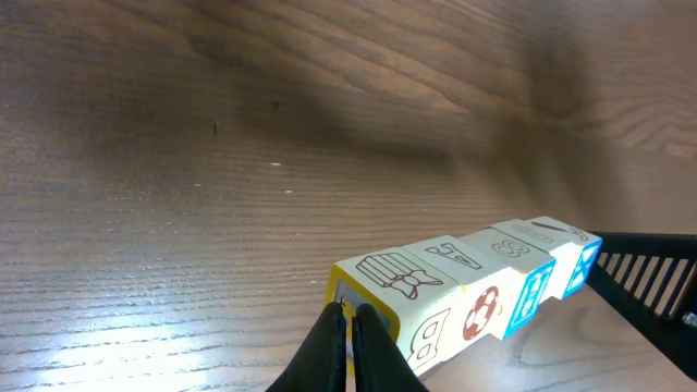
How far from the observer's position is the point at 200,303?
19.0cm

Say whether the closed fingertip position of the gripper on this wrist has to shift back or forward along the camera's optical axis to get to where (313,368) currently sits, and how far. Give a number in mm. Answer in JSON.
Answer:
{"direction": "back", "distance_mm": 35}

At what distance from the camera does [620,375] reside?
16.80 inches

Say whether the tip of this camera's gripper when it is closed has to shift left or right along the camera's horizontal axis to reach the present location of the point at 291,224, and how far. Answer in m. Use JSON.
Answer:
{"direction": "left", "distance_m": 0.035}

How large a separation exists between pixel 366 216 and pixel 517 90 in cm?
19.5

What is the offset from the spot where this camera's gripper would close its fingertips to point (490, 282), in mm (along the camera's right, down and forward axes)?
(45, -7, 16)

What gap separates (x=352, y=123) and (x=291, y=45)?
61 millimetres

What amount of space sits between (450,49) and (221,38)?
0.17 metres

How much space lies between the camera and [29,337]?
155mm

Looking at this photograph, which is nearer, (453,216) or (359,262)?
(359,262)

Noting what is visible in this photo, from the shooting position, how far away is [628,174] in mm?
429

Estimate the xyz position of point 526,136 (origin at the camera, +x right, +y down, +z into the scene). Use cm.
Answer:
(16.3, -5.6, 32.8)

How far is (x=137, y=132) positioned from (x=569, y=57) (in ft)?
1.30

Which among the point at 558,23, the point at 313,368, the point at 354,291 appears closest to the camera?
the point at 313,368

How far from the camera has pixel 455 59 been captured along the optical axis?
0.924 feet

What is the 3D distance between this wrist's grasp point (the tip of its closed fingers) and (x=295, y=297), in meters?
0.13

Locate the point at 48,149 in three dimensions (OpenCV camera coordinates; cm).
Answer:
(-13.6, -2.1, 15.7)

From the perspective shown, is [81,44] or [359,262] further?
[81,44]

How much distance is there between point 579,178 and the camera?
37.4 cm

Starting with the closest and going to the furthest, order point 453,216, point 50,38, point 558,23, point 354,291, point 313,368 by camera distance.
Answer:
point 313,368
point 354,291
point 50,38
point 453,216
point 558,23

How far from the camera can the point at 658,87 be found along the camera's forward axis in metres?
0.46

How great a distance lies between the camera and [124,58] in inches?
6.72

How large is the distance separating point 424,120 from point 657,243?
157mm

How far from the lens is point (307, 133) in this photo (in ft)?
0.72

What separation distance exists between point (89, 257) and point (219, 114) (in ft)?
0.31

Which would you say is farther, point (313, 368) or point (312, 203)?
point (312, 203)

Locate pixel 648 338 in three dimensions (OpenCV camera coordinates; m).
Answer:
(0.139, 0.066, 0.164)
